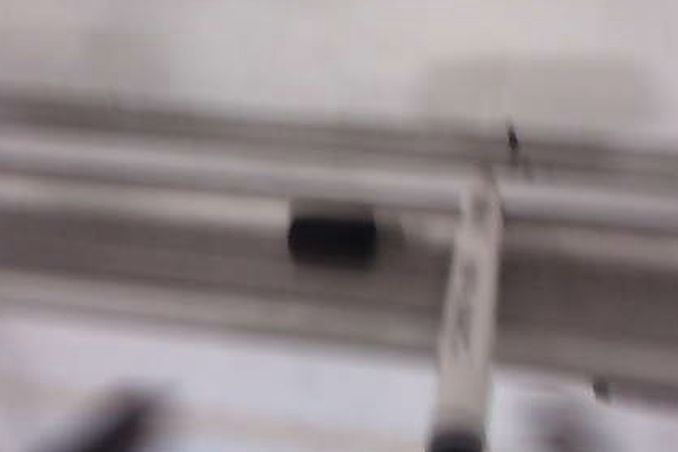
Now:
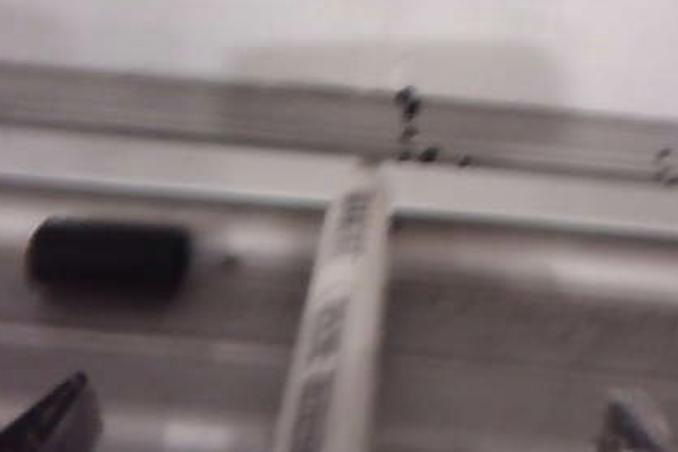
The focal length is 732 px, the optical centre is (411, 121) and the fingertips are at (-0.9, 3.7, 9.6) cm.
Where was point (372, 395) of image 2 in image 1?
[496, 320]
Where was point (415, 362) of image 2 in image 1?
[523, 309]
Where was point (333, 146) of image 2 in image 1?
[464, 167]
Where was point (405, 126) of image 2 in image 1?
[511, 155]
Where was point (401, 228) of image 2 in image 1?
[509, 224]
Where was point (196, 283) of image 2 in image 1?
[382, 259]
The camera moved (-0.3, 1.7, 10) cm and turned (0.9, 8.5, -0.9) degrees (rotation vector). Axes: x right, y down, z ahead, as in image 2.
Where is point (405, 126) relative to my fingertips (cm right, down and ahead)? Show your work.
Same point in image 1: (511, 155)
Lens distortion: small
Corrected for the turn = (511, 155) rotated by (-0.9, -8.5, 0.9) degrees = (401, 167)
Parallax in y = 167 − 126 = 41 px
Pixels from centre = 167 − 121 = 46 px
Depth = (focal length × move down − pixels from centre × move ahead) ÷ parallax = (732 × 1.7 − 46 × 10) ÷ 41 = (1244.4 − 460) ÷ 41 = 784.4 ÷ 41 = 19.1 cm
Right of the camera = (x − centre x) × depth ÷ focal length = (405 − 411) × 19.1 ÷ 732 = -0.2 cm
Down from the camera = (y − centre y) × depth ÷ focal length = (126 − 121) × 19.1 ÷ 732 = 0.1 cm
From the fingertips = (right, down, depth) − fingertips = (-0.2, 0.1, 19.1) − (-0.9, 3.7, 9.6) = (0.7, -3.6, 9.5) cm
Between the fingers? no
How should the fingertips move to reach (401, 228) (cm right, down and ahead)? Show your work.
Same point in image 1: (509, 224)
Lens distortion: small
Corrected for the turn = (509, 224) rotated by (-0.9, -8.5, 0.9) degrees = (398, 236)
Parallax in y = 236 − 228 = 8 px, too small to triangulate
Estimated depth ≈ 18.5 cm
Right of the camera = (x − centre x) × depth ÷ focal length = (401 − 411) × 18.5 ÷ 732 = -0.3 cm
Down from the camera = (y − centre y) × depth ÷ focal length = (228 − 121) × 18.5 ÷ 732 = 2.7 cm
From the fingertips = (right, down, depth) − fingertips = (-0.3, 2.7, 18.5) − (-0.9, 3.7, 9.6) = (0.6, -1.0, 8.9) cm
Between the fingers? no
